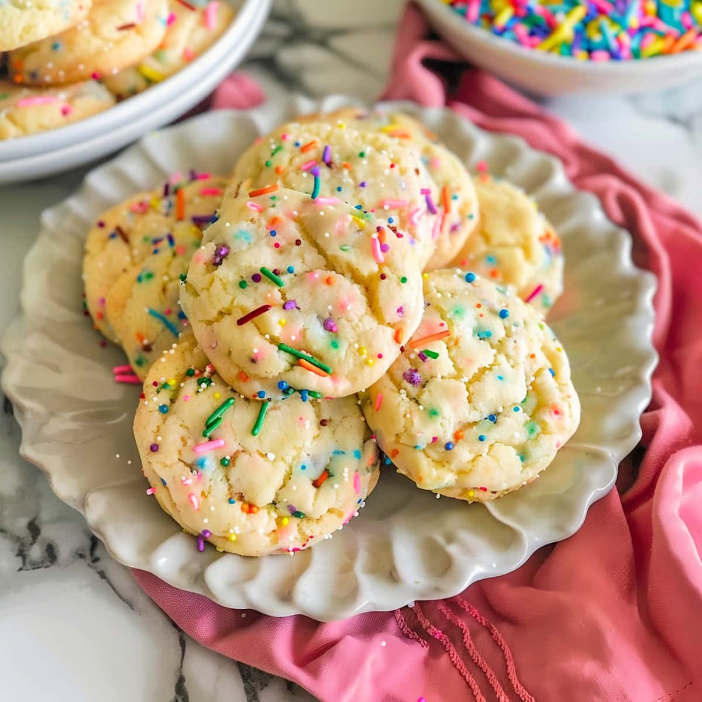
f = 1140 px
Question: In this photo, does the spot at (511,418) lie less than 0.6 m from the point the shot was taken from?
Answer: yep

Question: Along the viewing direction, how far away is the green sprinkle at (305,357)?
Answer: 0.332 m or so.

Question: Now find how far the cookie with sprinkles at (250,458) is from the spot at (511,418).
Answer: Roughly 0.082 m in a straight line.

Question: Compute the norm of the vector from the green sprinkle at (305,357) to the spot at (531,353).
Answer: I get 0.077 m.

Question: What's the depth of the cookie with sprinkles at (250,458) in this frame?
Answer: 0.341 m or so.

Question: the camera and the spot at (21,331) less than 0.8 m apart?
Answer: yep

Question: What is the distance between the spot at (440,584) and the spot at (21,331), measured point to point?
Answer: 0.165 m or so.

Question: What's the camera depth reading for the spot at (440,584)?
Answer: 0.340 m or so.

